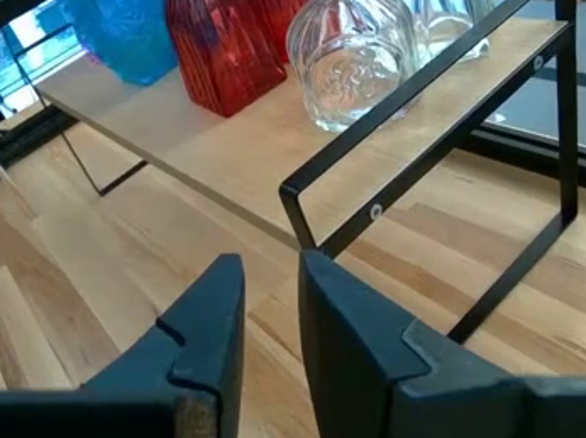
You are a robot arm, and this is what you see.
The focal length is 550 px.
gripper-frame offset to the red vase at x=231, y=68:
0.2 centimeters left / 0.2 centimeters up / 24.6 centimeters forward
